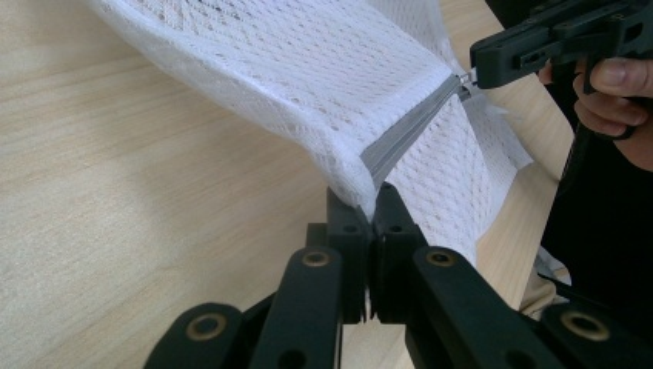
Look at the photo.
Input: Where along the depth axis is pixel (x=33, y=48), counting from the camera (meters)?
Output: 0.115
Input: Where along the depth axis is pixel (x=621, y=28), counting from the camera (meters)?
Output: 0.172
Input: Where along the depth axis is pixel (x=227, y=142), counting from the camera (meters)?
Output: 0.145
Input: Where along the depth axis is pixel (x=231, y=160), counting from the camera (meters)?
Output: 0.143
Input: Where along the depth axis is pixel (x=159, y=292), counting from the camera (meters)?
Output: 0.110
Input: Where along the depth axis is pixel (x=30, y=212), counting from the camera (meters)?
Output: 0.099
